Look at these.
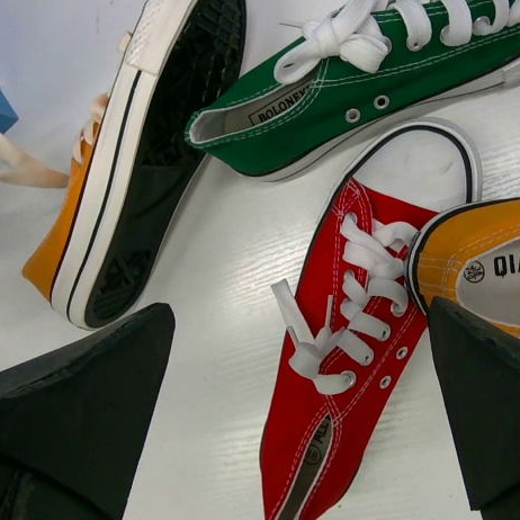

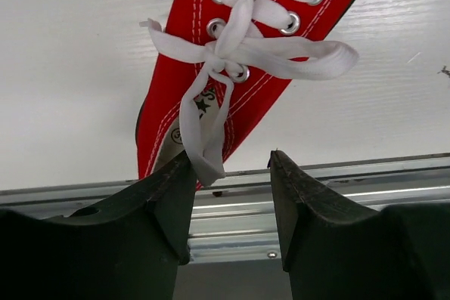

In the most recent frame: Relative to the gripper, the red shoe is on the right.
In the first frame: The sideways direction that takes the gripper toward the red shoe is right.
